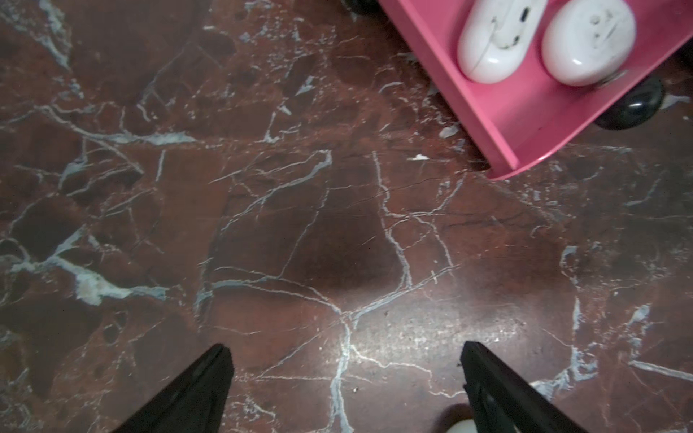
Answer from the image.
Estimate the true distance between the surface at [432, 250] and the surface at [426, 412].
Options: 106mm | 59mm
106mm
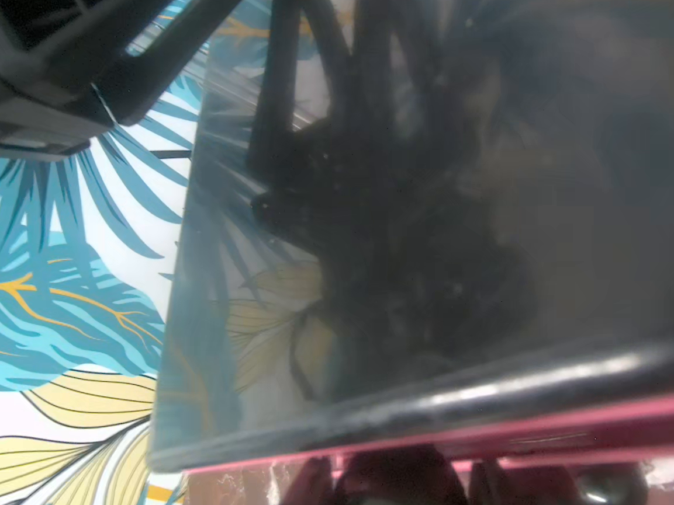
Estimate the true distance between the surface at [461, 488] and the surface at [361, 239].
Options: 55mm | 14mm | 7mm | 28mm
55mm
